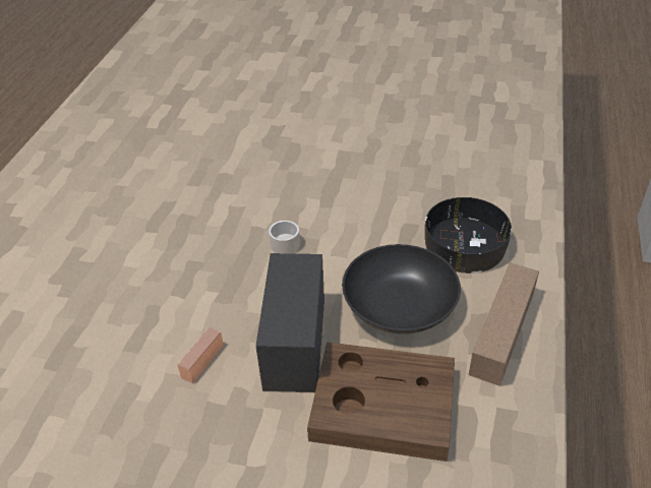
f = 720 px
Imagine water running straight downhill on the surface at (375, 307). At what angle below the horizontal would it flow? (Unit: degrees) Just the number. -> 2
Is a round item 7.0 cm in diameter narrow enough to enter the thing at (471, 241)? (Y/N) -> Y
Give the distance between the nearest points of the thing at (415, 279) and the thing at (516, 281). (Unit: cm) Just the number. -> 3.8
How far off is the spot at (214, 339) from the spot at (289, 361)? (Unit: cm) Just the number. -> 11.1
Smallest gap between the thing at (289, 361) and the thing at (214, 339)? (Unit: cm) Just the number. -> 5.3
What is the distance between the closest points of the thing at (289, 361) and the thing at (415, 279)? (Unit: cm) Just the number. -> 2.2
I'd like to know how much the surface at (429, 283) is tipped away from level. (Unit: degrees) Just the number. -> 32
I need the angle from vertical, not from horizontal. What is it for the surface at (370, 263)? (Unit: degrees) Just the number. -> 37
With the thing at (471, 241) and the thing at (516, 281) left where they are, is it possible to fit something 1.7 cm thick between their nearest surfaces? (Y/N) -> Y
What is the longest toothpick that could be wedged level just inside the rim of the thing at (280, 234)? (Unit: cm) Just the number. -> 3.5
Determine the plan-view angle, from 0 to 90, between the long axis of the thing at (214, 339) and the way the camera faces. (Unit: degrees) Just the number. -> 30
